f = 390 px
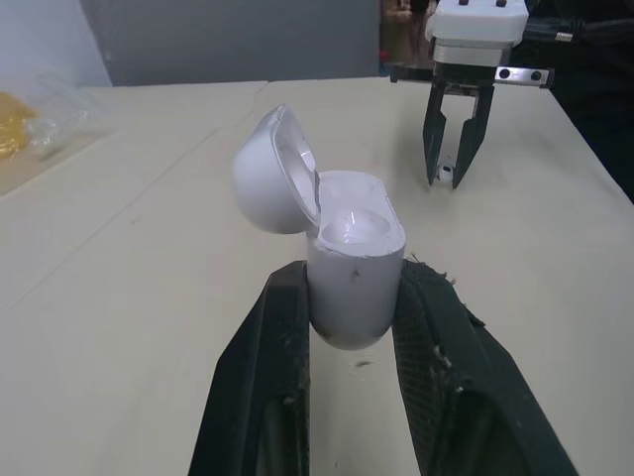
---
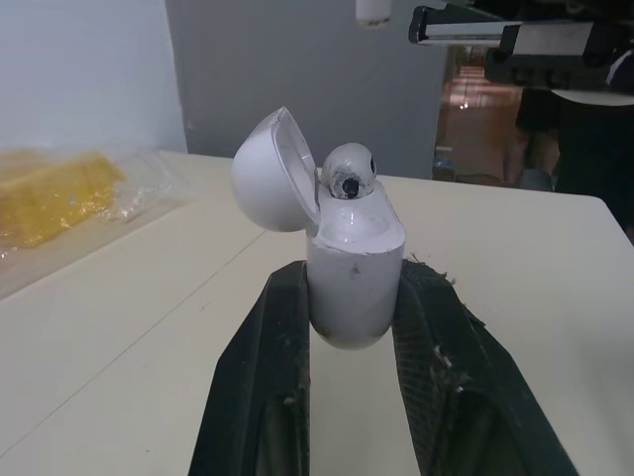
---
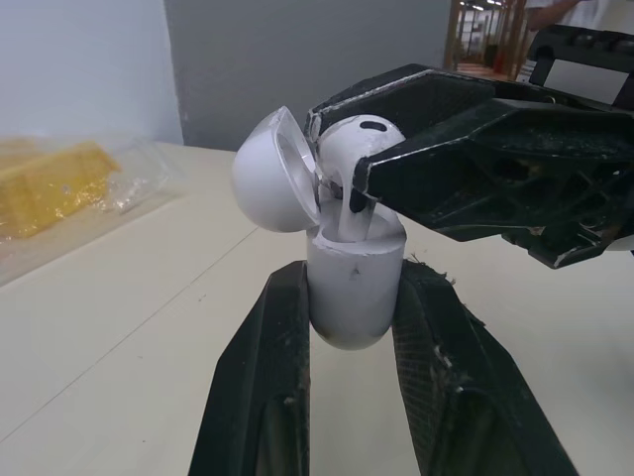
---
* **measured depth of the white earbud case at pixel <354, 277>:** 0.08 m
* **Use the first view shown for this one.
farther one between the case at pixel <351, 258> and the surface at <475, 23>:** The surface at <475, 23>
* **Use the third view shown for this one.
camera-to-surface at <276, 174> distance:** 0.07 m
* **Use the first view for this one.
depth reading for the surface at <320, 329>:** 0.09 m
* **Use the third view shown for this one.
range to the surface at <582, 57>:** 0.11 m
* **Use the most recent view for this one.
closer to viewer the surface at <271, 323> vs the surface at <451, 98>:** The surface at <271, 323>
